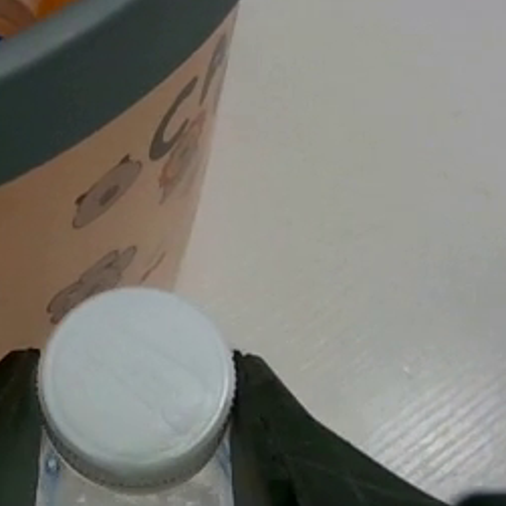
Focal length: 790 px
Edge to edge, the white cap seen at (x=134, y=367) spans 3.0 cm.
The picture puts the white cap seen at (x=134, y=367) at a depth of 12.6 cm.
